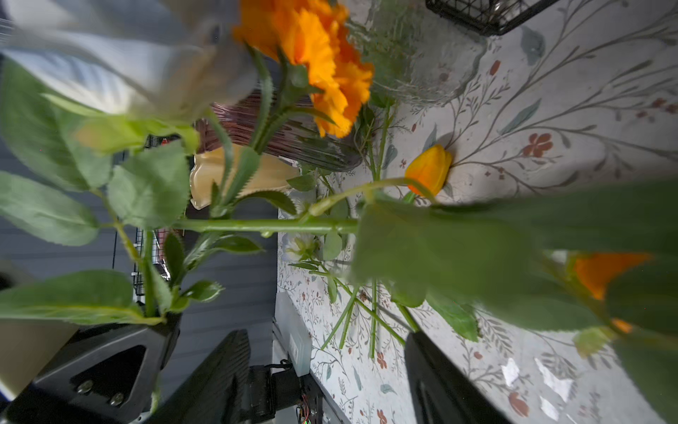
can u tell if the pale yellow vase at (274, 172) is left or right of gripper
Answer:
Left.
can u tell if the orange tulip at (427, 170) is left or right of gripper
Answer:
Right.
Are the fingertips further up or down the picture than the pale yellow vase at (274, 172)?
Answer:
Down.
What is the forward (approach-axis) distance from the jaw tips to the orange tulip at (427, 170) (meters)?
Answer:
0.145 meters.
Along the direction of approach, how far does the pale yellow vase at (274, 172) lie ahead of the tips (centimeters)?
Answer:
38.2 centimeters.
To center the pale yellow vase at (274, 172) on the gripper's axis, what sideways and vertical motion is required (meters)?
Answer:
0.112 meters left, then 0.064 meters down.
